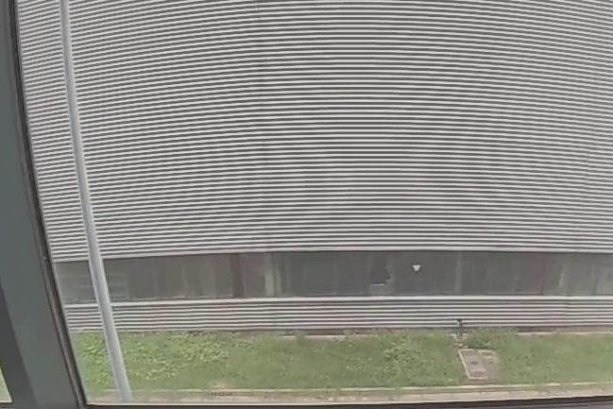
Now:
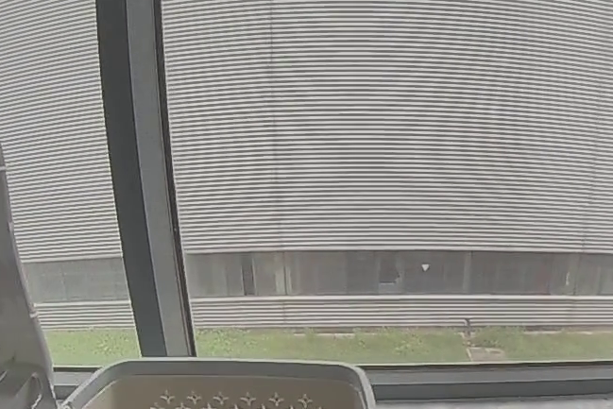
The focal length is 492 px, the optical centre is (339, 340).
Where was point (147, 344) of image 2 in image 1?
[9, 377]
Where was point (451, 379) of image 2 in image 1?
out of view
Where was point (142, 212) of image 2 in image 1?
out of view
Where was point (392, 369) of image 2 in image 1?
out of view
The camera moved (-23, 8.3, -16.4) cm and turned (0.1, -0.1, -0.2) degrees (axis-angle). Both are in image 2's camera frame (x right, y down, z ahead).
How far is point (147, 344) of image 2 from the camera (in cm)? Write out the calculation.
Same point in image 1: (9, 377)
Lens distortion: too large to triangulate
Estimated depth ≈ 105.4 cm
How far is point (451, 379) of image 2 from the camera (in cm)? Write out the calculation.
Same point in image 1: out of view, so can't triangulate
Estimated depth ≈ 121.4 cm
